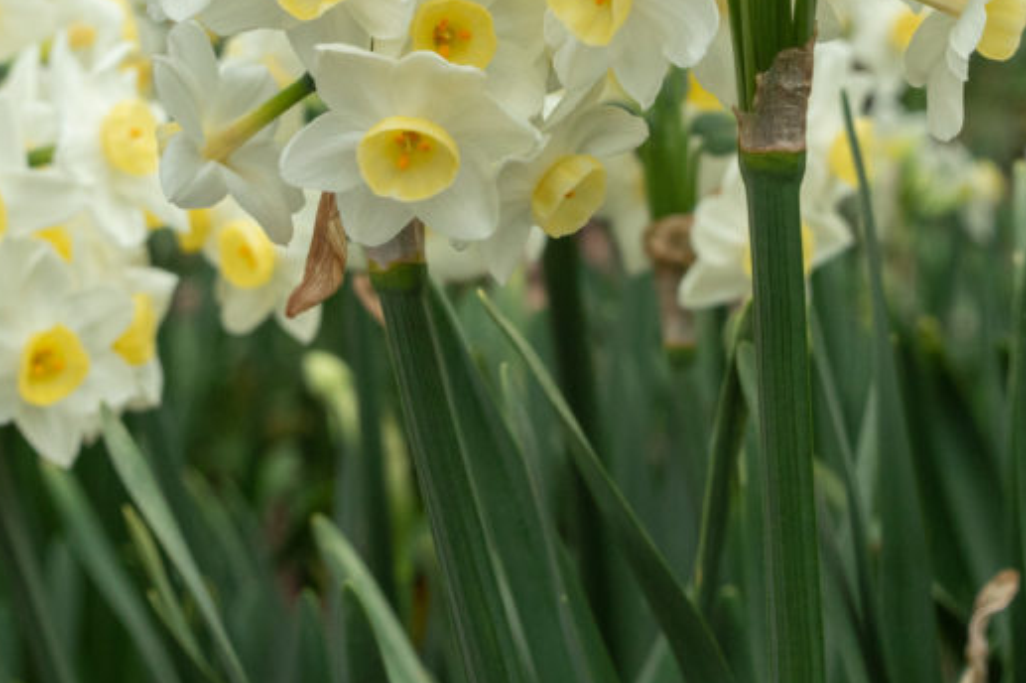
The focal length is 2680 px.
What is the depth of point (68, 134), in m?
0.48
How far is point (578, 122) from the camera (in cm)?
37.7
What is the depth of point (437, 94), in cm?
34.9
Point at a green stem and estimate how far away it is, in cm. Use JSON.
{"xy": [584, 411], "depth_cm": 50.9}
